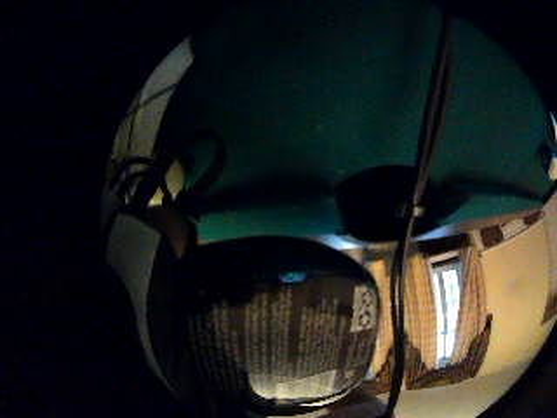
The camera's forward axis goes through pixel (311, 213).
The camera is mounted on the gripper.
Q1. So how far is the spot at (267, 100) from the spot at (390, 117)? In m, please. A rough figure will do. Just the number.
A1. 0.08

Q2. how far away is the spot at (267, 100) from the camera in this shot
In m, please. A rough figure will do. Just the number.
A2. 0.06

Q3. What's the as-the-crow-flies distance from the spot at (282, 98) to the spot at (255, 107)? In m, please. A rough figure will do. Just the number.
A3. 0.02

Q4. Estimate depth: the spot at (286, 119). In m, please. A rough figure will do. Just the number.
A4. 0.07

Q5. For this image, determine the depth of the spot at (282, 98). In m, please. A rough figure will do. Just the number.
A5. 0.06

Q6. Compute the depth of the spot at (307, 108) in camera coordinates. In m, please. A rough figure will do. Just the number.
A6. 0.06

